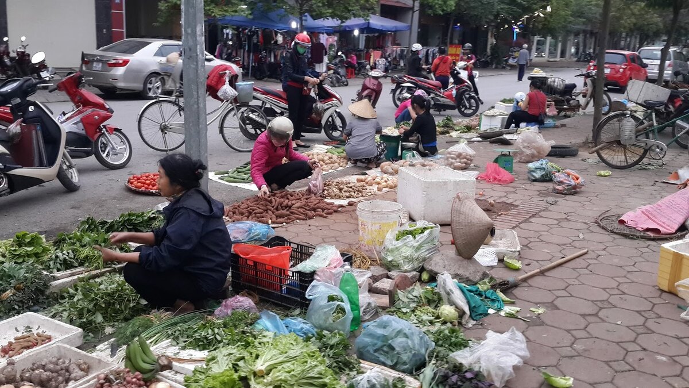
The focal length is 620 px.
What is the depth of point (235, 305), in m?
4.05
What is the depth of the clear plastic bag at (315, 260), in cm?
443.4
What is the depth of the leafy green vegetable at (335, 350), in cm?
352.5
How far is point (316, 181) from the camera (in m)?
7.20
